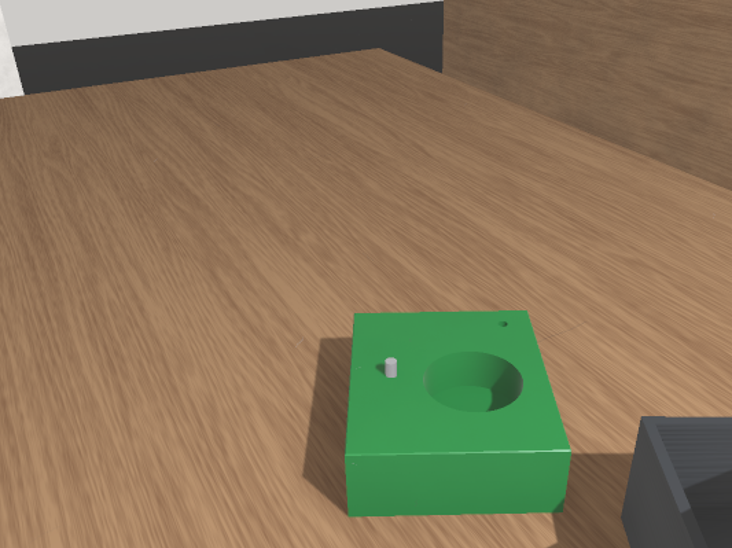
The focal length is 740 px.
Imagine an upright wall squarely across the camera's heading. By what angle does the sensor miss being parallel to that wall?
29°
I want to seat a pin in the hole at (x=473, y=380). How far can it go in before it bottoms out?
22 millimeters
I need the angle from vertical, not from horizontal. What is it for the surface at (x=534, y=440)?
90°
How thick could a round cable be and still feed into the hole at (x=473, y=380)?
48 millimeters
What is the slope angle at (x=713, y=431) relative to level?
90°
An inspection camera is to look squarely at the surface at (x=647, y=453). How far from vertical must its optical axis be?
89°
